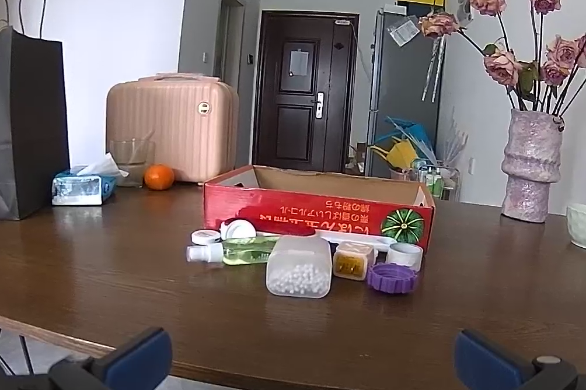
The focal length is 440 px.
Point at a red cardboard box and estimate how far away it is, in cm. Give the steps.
Location: (396, 210)
Edge pixels: (203, 193), (432, 217)
Apparent size = sqrt((432 - 203)^2 + (217 - 193)^2) = 230 px
Real size: about 32.1 cm
Depth = focal length * real size / apparent size = 440 * 32.1 / 230 = 61.4 cm
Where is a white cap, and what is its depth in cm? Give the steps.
Location: (211, 252)
Edge pixels: (186, 253), (222, 253)
Apparent size = 222 - 186 = 36 px
Real size: about 4.2 cm
Depth = focal length * real size / apparent size = 440 * 4.2 / 36 = 51.3 cm
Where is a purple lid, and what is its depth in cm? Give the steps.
Location: (389, 278)
Edge pixels: (366, 276), (415, 280)
Apparent size = sqrt((415 - 366)^2 + (280 - 276)^2) = 49 px
Real size: about 5.2 cm
Depth = focal length * real size / apparent size = 440 * 5.2 / 49 = 46.7 cm
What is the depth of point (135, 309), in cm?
37.4
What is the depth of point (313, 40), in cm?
485.3
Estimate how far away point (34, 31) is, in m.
2.92
